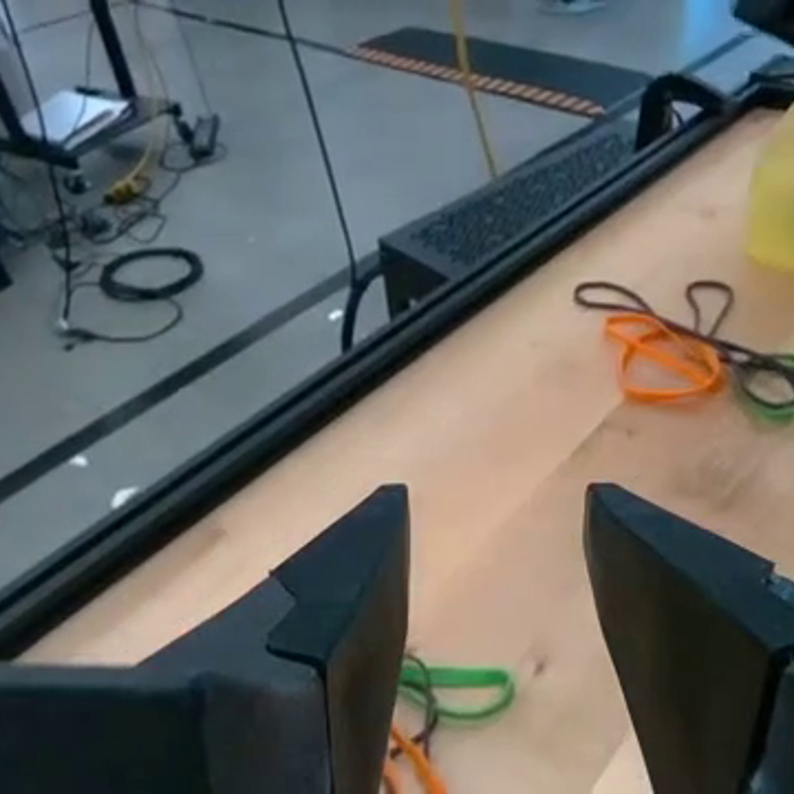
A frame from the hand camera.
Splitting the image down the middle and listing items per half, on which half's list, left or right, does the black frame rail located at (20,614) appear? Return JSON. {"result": "left"}
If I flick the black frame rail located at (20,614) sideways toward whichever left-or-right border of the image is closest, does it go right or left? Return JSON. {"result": "left"}
